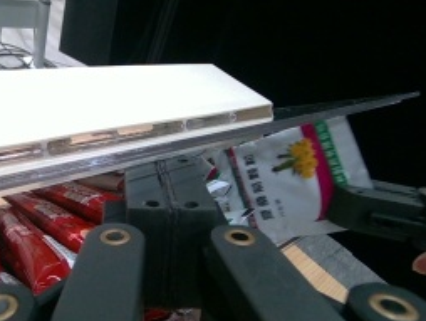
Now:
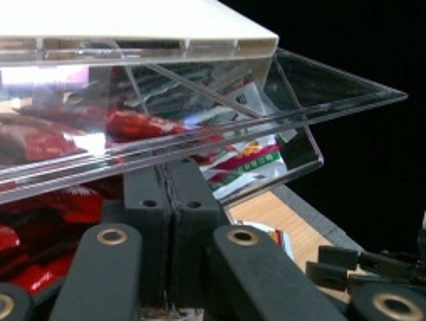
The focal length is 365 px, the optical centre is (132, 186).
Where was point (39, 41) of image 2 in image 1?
[44, 145]
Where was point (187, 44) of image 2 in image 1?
[184, 123]
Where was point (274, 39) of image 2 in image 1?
[268, 105]
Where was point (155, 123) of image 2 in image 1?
hidden
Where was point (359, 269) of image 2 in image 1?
hidden
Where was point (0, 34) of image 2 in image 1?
[5, 146]
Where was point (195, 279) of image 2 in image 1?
on the gripper
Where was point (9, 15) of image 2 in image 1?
[13, 120]
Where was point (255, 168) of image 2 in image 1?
hidden
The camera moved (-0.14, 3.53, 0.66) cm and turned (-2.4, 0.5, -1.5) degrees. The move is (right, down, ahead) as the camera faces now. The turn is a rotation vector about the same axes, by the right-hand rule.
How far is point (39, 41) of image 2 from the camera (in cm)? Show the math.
Same point in image 1: (44, 145)
Lens distortion: small
Without the rotation = (44, 145) rotated by (2.4, -0.5, 1.5) degrees = (41, 127)
Disparity in y = 127 - 41 = 86 px
Pixels from centre = 127 - 186 = -59 px
Depth = (focal length · move down - pixels from centre · move ahead) / disparity = (365 · 3.53 - (-59) · 0.66) / 86 = (1288.45 - (-38.94)) / 86 = 1327.39 / 86 = 15.4 cm
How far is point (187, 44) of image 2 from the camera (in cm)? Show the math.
Same point in image 1: (184, 123)
Lens distortion: small
Without the rotation = (184, 123) rotated by (2.4, -0.5, 1.5) degrees = (183, 109)
Disparity in y = 109 - 44 = 65 px
Pixels from centre = 109 - 186 = -77 px
Depth = (focal length · move down - pixels from centre · move ahead) / disparity = (365 · 3.53 - (-77) · 0.66) / 65 = (1288.45 - (-50.82)) / 65 = 1339.27 / 65 = 20.6 cm
